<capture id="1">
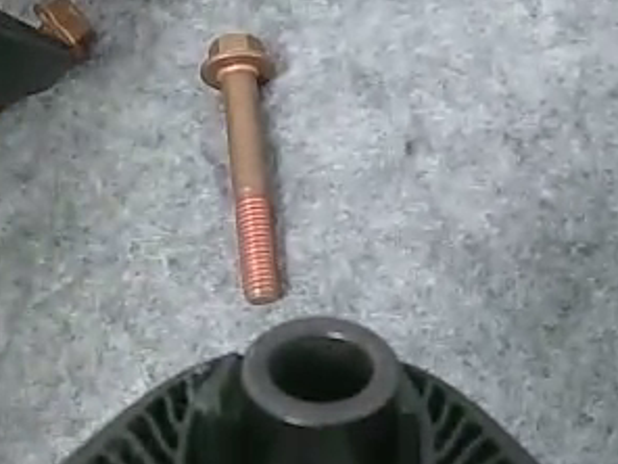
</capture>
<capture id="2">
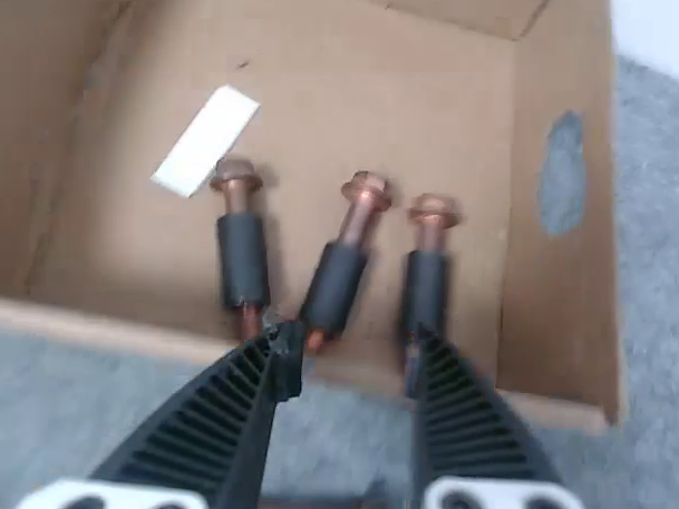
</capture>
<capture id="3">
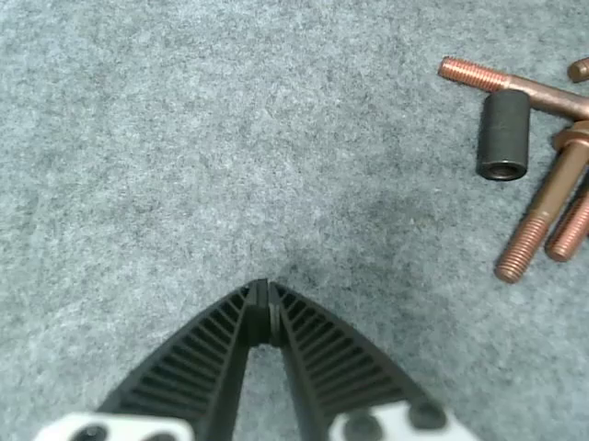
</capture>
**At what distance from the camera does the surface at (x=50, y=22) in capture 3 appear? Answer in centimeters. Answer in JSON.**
{"result_cm": 16.5}

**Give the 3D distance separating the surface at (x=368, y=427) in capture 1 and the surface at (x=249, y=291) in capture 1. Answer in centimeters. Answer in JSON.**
{"result_cm": 12.4}

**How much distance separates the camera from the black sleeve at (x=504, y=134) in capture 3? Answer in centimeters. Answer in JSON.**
{"result_cm": 14.6}

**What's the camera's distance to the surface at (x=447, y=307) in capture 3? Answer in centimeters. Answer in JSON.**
{"result_cm": 14.2}

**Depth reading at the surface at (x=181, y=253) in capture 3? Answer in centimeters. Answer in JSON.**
{"result_cm": 14.5}

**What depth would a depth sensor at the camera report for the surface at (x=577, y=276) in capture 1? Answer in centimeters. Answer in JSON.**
{"result_cm": 22.3}

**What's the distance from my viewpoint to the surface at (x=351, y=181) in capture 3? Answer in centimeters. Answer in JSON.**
{"result_cm": 15.4}

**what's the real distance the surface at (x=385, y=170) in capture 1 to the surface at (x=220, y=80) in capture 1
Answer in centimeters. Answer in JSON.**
{"result_cm": 5.1}

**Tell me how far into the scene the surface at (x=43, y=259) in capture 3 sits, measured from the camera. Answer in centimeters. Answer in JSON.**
{"result_cm": 14.3}

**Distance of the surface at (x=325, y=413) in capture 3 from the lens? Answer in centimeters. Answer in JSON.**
{"result_cm": 7.8}

